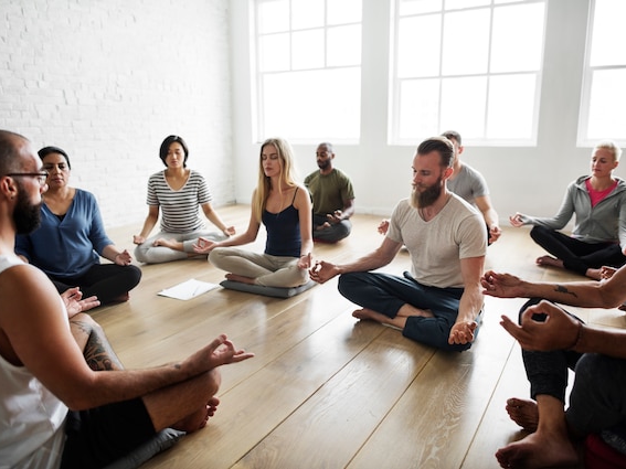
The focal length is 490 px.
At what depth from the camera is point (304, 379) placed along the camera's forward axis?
218 cm

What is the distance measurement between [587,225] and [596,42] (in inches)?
102

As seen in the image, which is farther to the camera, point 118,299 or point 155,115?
point 155,115

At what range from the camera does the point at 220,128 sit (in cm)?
751

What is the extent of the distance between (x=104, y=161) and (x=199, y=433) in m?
4.73

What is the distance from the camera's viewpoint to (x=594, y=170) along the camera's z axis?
3813mm

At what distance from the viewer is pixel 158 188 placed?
4.23 metres

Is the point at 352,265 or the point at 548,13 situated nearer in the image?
the point at 352,265

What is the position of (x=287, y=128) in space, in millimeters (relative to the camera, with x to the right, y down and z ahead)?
(-390, -1626, 7535)

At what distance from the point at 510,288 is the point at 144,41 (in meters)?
5.76

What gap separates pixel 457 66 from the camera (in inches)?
238

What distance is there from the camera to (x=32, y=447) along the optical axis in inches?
49.6

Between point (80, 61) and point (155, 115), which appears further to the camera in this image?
point (155, 115)

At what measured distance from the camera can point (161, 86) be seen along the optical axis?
6.44 metres

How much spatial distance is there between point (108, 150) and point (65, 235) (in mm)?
3122

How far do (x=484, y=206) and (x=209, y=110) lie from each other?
4.51 m

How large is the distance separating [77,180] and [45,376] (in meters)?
4.87

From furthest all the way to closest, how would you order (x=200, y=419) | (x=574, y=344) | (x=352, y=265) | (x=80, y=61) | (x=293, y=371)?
(x=80, y=61) > (x=352, y=265) > (x=293, y=371) > (x=200, y=419) > (x=574, y=344)

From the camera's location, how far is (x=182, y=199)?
14.0 ft

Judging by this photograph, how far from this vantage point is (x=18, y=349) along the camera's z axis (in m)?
1.10

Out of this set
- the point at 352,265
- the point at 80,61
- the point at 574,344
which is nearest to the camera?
the point at 574,344

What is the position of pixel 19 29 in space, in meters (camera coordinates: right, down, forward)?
(-2.86, -2.00, 4.78)

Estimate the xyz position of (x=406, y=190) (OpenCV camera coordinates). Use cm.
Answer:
(123, -58, 646)
